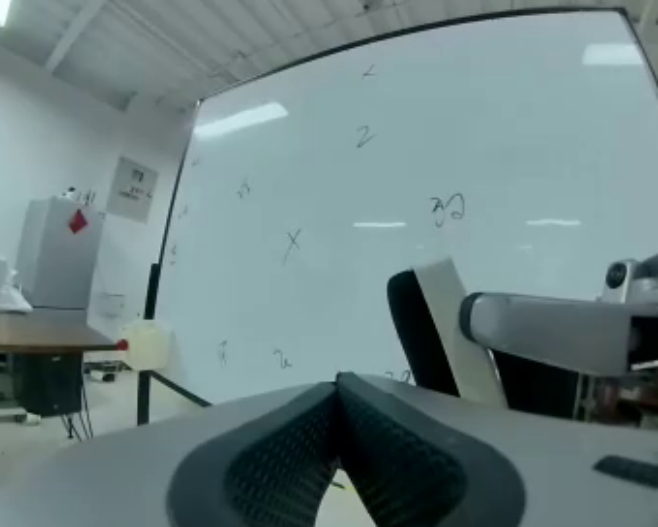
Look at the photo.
Is distance camera to point (393, 208) smaller than 1000 mm? Answer yes or no.
Answer:
yes
Check whether the distance from the camera to point (391, 88) exceeds 400 mm. Answer yes or no.
Answer:
yes
Depth of point (432, 51) minus depth of point (564, 250)? No need to be exact. Reply in plain English.
Answer:
Point (432, 51) sits 142 mm further back.
Find the distance between point (163, 349) and the camera. No need to be exact. Reply in plain English.
Answer:
Estimated at 711 mm.
Estimate the distance between the camera and point (190, 299). No need to be exact. Reply in plain English.
Answer:
Close to 709 mm.
How far is point (366, 299) from where the picture was taken? No need to be exact. Reply in plain English.
Answer:
Roughly 491 mm from the viewpoint.
Find the distance between point (163, 349) and point (564, 250). No need to be exact. Reply in plain English.
Answer:
I get 892 mm.
